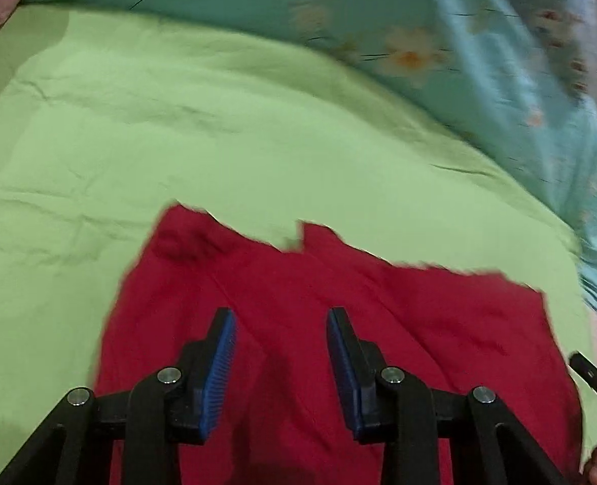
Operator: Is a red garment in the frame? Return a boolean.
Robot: true
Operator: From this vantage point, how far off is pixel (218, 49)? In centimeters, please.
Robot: 32.4
